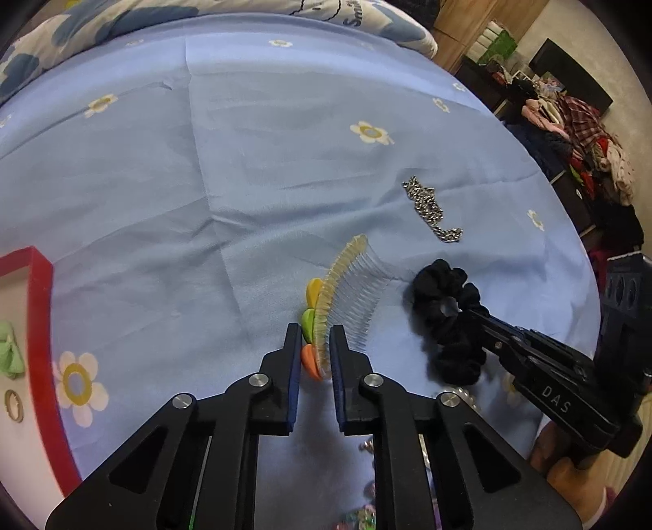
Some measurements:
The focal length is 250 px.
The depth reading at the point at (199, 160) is 17 cm.
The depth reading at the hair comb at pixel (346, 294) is 15 cm.
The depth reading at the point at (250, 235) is 15 cm.
